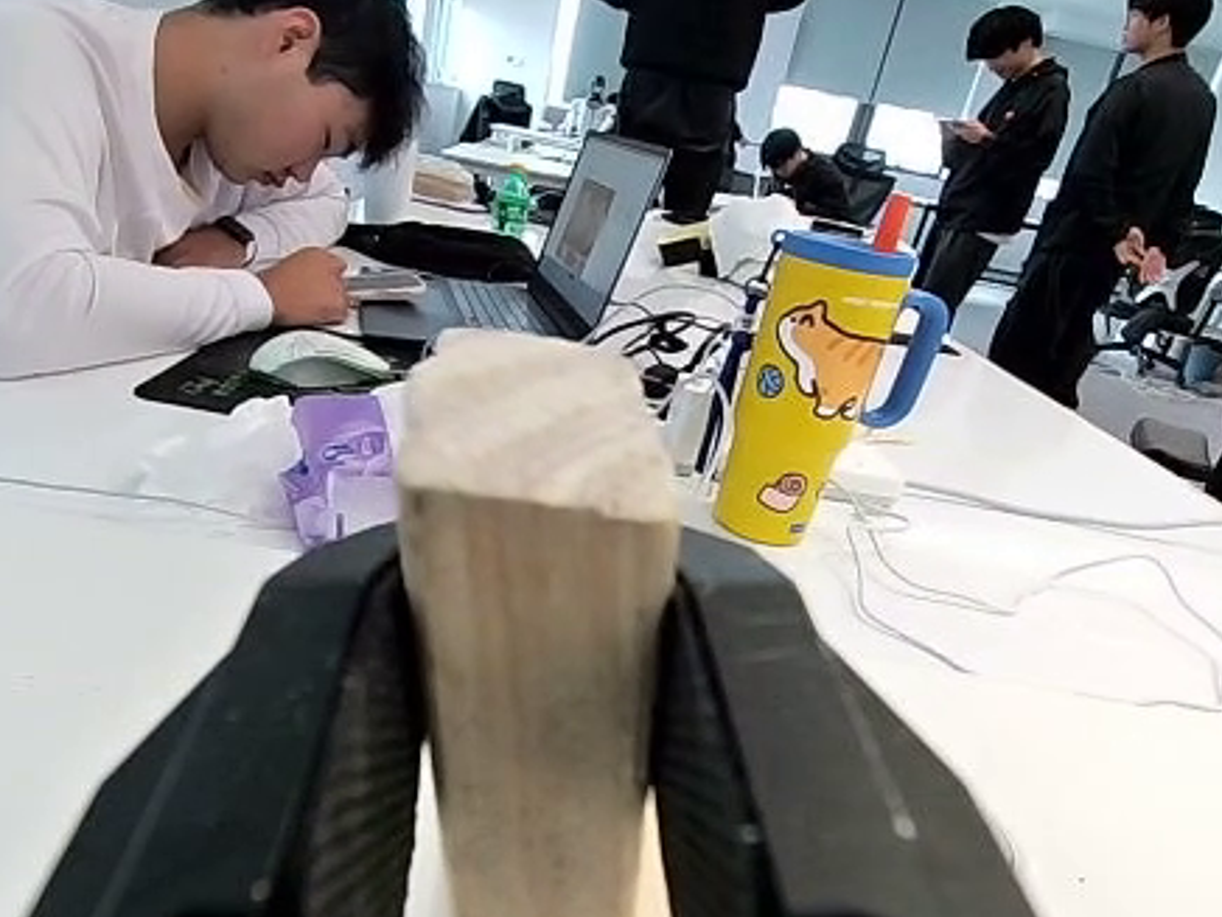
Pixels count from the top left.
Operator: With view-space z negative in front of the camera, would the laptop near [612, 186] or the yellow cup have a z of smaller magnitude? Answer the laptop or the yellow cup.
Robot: The yellow cup
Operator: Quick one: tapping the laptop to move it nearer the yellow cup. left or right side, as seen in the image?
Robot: Left
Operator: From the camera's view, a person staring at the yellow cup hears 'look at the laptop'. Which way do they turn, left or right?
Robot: Left
